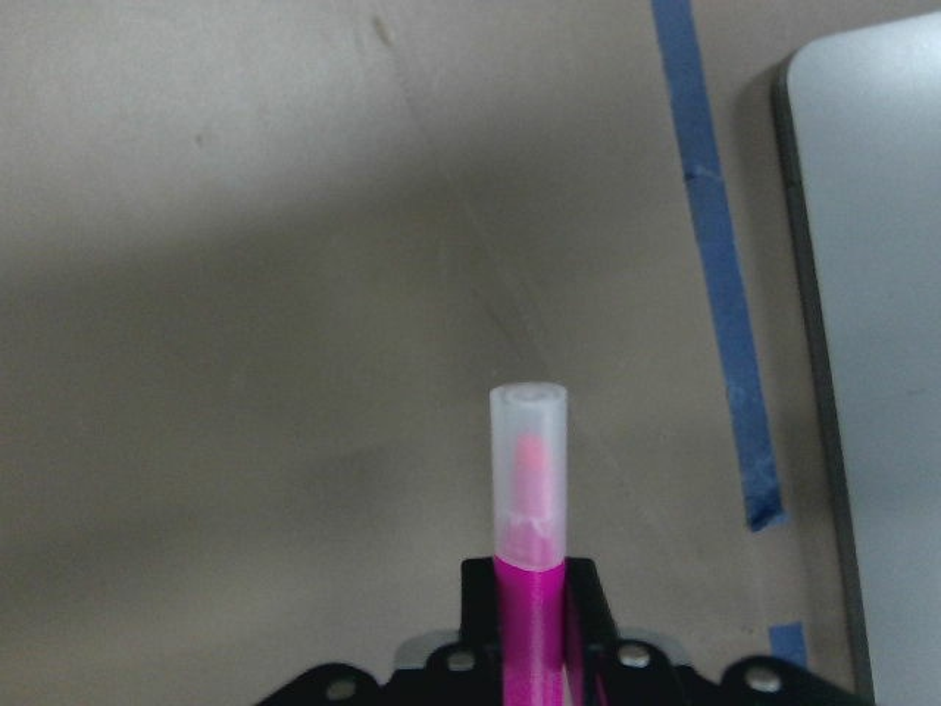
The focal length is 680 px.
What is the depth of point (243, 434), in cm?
19.1
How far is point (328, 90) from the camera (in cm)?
17.7
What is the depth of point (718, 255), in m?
0.185
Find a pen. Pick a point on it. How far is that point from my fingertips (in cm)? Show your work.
Where the fingertips would meet: pixel (527, 600), depth ≈ 16.0 cm
Pen: pixel (527, 411), depth ≈ 14.2 cm
Ahead = object depth - fingertip depth = 14.2 - 16.0 = -1.8 cm
Right of the fingertips ≈ -0.1 cm
Down from the fingertips ≈ -4.6 cm
Straight-line distance = √(ahead² + right² + down²) = √((-1.8)² + (-0.1)² + (-4.6)²) = 4.9 cm
